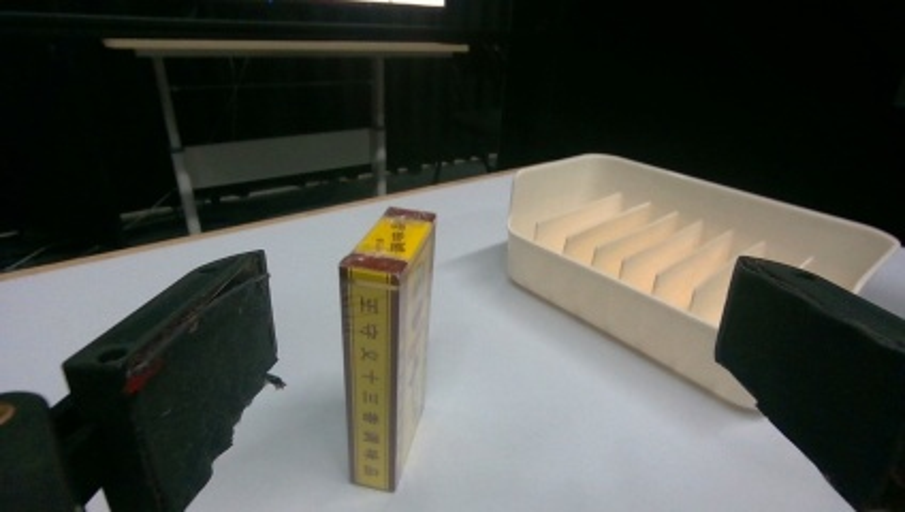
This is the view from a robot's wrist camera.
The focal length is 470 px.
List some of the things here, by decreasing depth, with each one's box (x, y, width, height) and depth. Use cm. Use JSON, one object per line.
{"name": "white plastic divider tray", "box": [508, 154, 393, 256], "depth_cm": 32.8}
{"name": "yellow box", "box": [339, 207, 96, 284], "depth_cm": 16.8}

